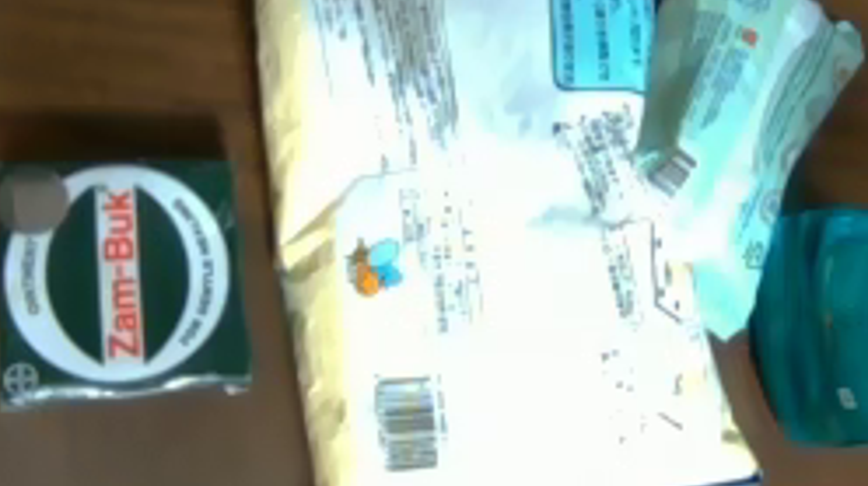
> If you counted objects on each side of the photo's vertical midline, which side's count, left or right, would include the teal wipes packet at 757,57?
right
> If only the left half of the picture were blacked out, would the green Zam-Buk box at 120,229 be mostly blacked out too?
yes
> Is the green Zam-Buk box at 120,229 closer to the image's right edge than to its left edge?
no
